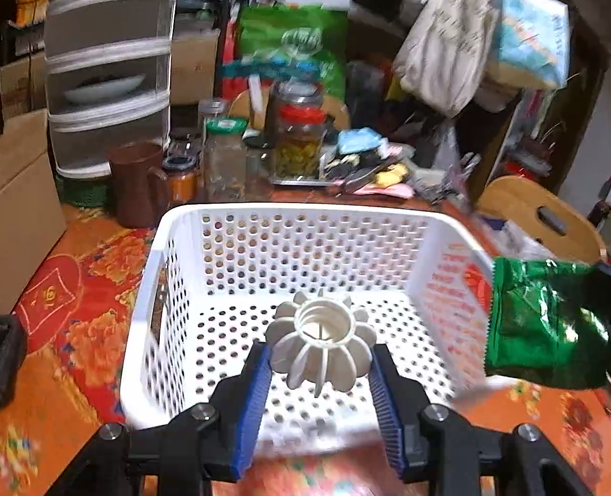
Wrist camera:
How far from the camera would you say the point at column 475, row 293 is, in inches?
Roughly 11.4 inches

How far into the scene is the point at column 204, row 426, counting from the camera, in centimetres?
Roughly 6.9 centimetres

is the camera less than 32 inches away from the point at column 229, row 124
Yes

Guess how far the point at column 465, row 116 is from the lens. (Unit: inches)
Roughly 37.2 inches

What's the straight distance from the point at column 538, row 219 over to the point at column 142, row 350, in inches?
Roughly 35.2 inches

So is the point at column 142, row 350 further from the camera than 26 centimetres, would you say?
No

